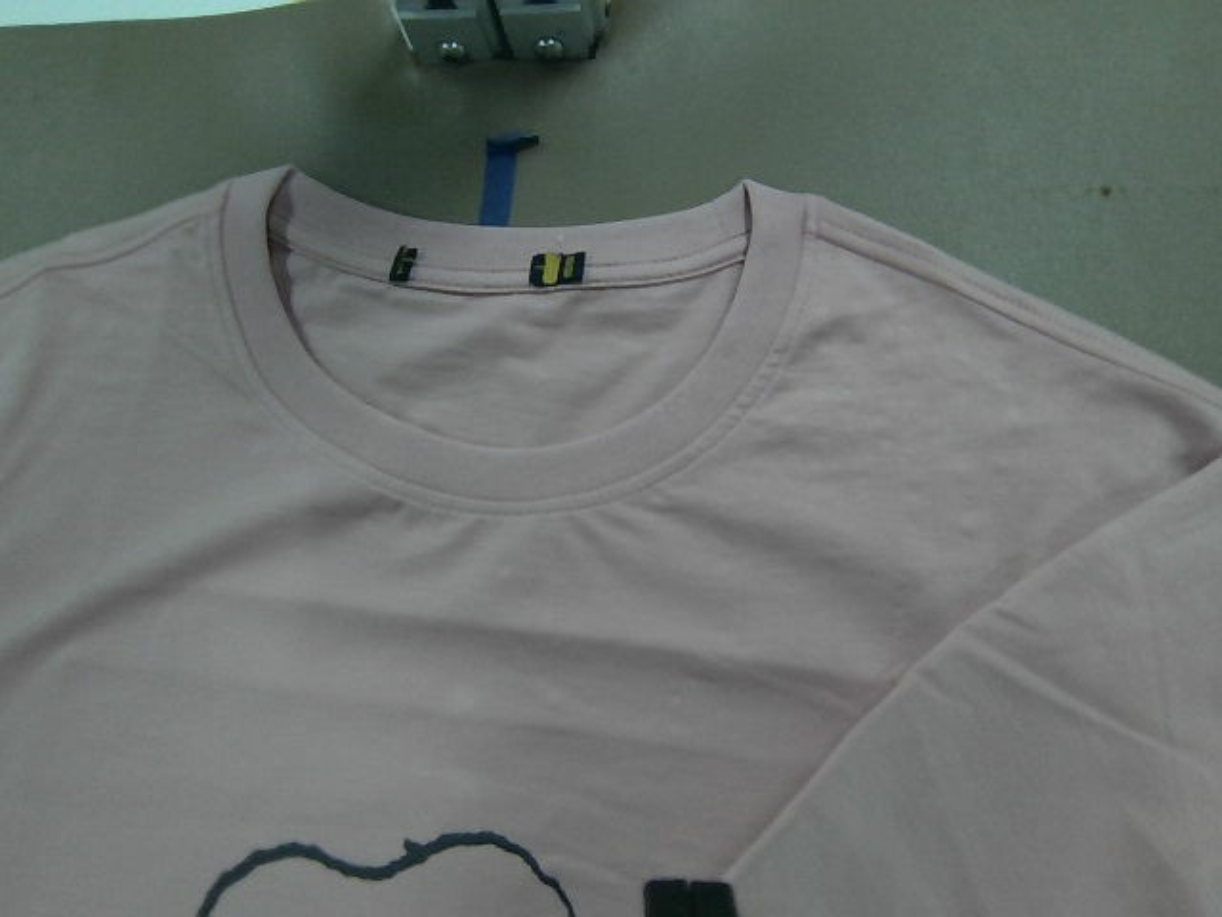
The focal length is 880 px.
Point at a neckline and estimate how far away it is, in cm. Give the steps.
Position in the image: (753, 224)
Endpoints: (239, 333), (783, 351)
Apparent size = √((783 - 239)² + (351 - 333)²) = 544 px
Real size ≈ 17.2 cm
Depth = focal length × real size / apparent size = 880 × 17.2 / 544 = 27.8 cm
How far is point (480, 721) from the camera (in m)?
0.238
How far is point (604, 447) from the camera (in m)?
0.257
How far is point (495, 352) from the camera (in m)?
0.271
